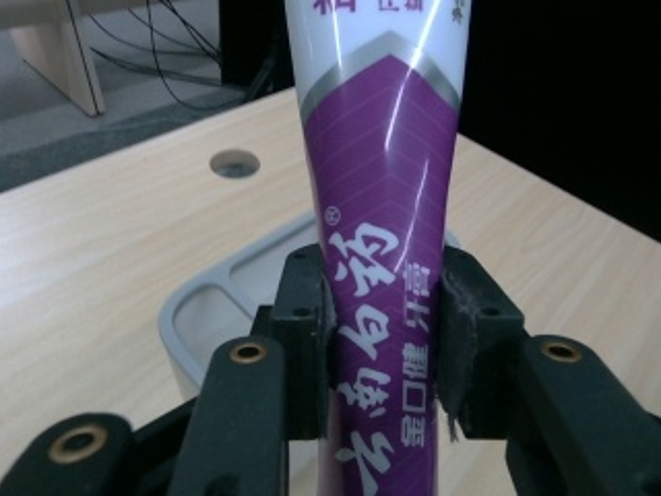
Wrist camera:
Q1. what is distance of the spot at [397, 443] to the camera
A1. Approximately 0.087 metres

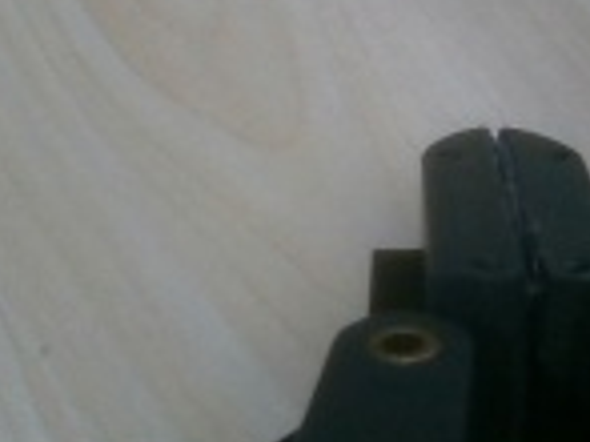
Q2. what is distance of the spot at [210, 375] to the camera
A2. Approximately 0.118 metres

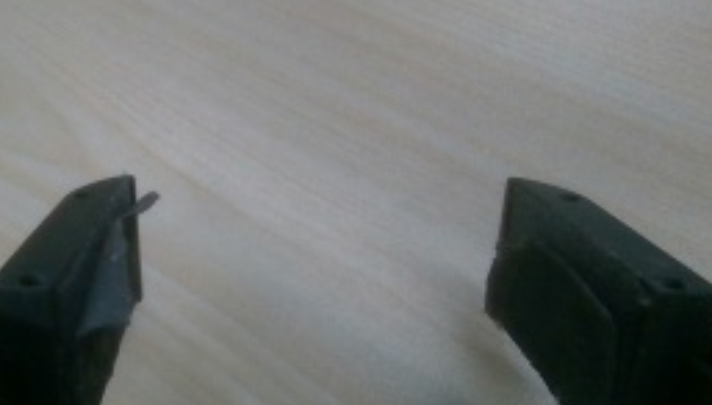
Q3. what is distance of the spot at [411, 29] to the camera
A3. Approximately 0.154 metres

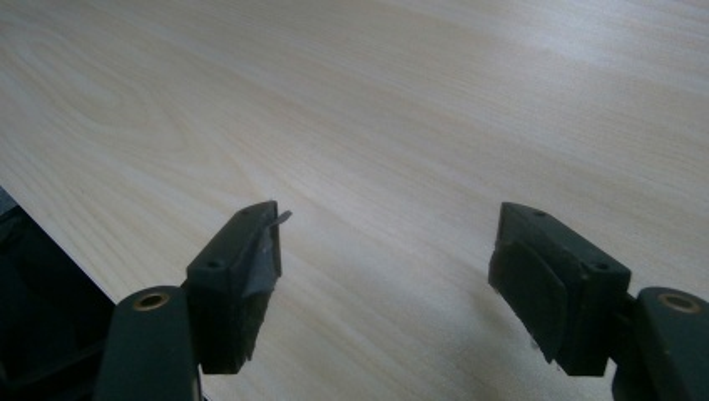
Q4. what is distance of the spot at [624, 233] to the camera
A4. Approximately 0.123 metres

